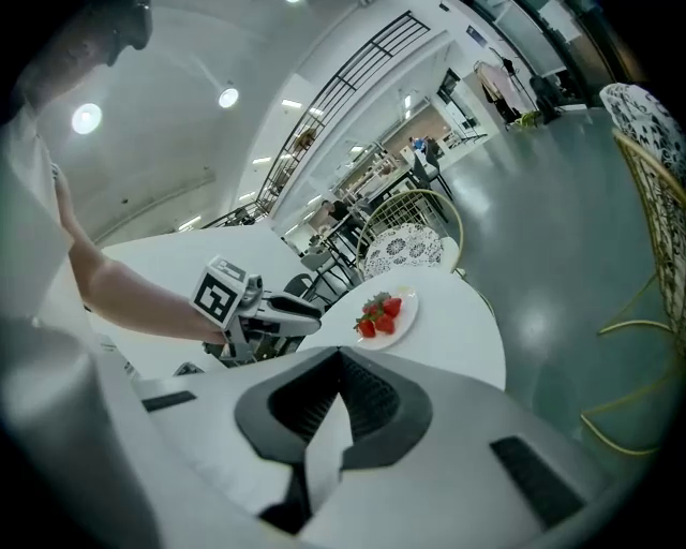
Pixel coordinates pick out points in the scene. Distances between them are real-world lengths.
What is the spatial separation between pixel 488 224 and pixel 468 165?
2.34 metres

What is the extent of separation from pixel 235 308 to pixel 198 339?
0.12 meters

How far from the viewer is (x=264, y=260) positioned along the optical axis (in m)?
3.45

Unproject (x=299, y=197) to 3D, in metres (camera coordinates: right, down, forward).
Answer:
(-1.392, -2.361, 4.879)

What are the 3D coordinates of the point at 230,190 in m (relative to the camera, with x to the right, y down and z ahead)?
(-4.105, -2.960, 4.894)

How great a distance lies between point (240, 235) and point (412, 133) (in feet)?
19.60

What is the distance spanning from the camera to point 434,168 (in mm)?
1656

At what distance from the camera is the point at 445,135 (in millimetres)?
3752

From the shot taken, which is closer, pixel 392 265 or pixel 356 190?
pixel 392 265

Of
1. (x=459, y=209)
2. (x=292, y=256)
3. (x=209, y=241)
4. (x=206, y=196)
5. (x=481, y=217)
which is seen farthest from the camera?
(x=206, y=196)

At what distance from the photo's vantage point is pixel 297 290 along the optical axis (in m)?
2.34

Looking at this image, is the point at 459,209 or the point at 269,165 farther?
the point at 269,165

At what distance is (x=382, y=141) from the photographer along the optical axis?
14.591 feet

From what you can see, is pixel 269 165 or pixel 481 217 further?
pixel 269 165

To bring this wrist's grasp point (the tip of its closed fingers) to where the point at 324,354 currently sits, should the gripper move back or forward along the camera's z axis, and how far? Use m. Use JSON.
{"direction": "back", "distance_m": 0.019}

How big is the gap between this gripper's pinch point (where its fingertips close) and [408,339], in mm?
168

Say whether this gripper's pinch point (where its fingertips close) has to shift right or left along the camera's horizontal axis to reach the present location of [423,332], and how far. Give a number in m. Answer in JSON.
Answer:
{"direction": "right", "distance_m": 0.126}

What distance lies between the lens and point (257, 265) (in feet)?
10.71

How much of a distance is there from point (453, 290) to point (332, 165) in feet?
17.14

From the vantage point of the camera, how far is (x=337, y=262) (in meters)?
2.33

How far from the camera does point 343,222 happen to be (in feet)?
9.34

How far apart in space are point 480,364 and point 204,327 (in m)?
0.37

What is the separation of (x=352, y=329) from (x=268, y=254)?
375.5cm

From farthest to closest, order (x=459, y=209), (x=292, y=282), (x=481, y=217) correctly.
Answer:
(x=292, y=282) → (x=459, y=209) → (x=481, y=217)

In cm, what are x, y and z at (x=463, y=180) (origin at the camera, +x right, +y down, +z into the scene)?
(209.9, -156.5, 220.5)

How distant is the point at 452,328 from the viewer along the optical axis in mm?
183

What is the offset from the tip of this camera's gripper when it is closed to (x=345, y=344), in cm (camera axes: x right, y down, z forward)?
(1.3, 10.5, 22.0)
